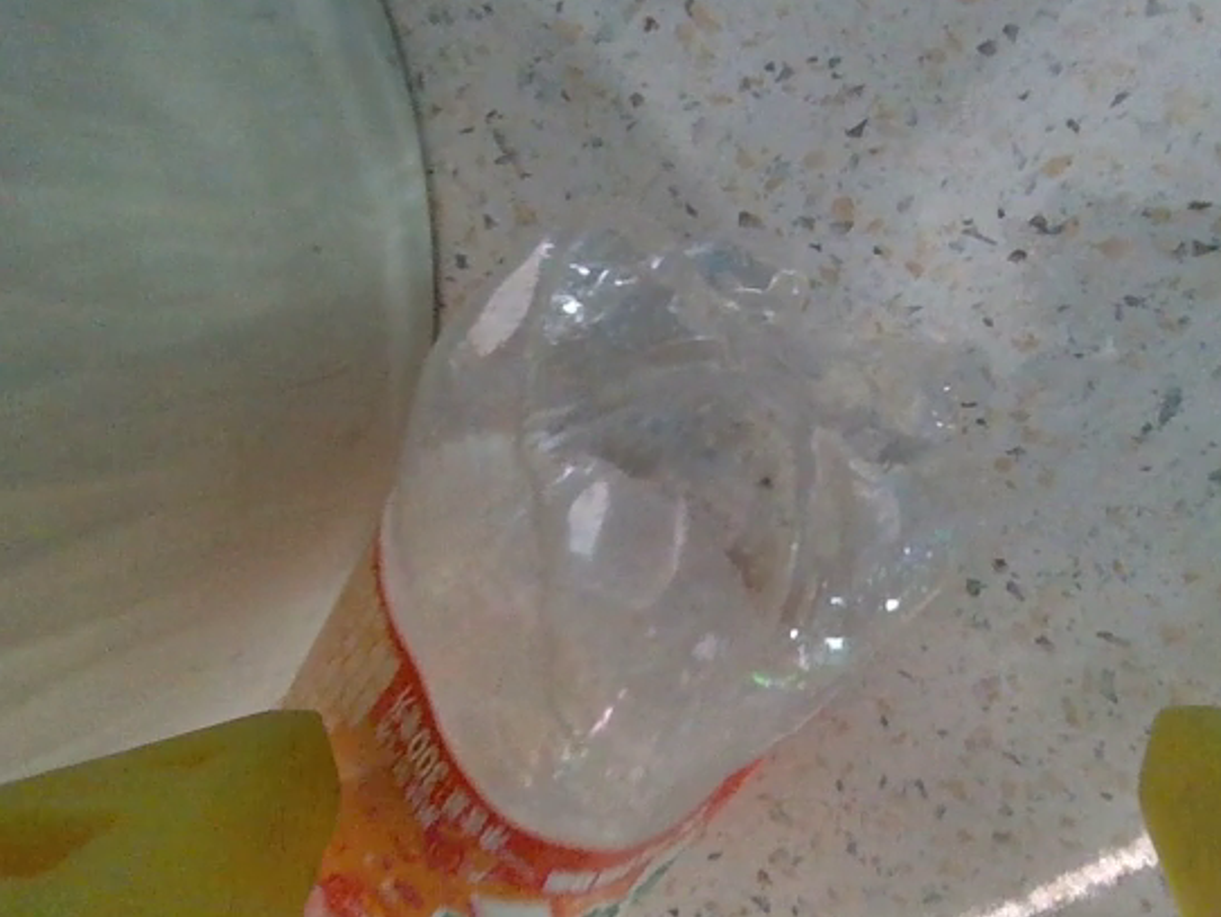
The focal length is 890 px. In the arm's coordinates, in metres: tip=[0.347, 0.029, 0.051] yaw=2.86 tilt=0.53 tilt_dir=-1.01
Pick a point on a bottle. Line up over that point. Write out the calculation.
Bottle: at (546, 787)
Where the gripper would land: (738, 750)
Offset right in the picture ≈ -0.014 m
Offset up in the picture ≈ 0.000 m
Picture right, in the arm's axes = (cos(yaw), sin(yaw)) = (cos(2.86), sin(2.86)) = (-0.961, 0.278)
Picture up, in the arm's axes = (-sin(yaw), cos(yaw)) = (-0.278, -0.961)
Move = offset right × picture right + offset up × picture up = -0.014 × (-0.961, 0.278) + 0.000 × (-0.278, -0.961) = (0.013, -0.004) m
New position = tip + move = (0.347, 0.029) + (0.013, -0.004) = (0.360, 0.025) m
Distance to move = √(0.013² + (-0.004)²) = 0.014 m
Lined up to begin with (within 0.02 m)? 0.014 < 0.02, so yes
